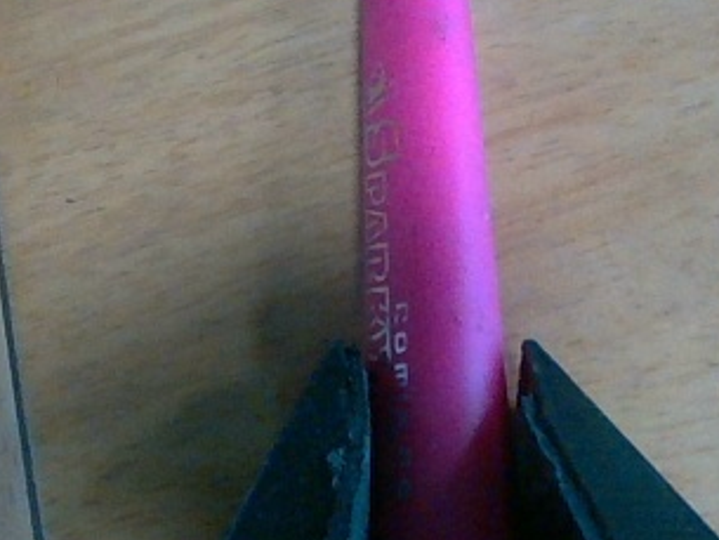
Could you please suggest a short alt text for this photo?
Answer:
Pink pen-like object between gripper jaws
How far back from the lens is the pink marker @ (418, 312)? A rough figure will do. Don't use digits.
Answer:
ten centimetres
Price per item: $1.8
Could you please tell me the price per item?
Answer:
The price per item is $1.8.
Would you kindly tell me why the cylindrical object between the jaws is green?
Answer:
It's actually pink, not green.
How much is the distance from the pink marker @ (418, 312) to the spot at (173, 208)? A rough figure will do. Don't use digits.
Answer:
four centimetres
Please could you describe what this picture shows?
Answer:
A bright pink cylindrical object with pale lettering lies between two dark gripper jaws over a light wood-grain surface.
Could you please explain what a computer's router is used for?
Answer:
A router directs data between networks, such as a home network and the internet.
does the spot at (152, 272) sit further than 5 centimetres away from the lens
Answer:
yes
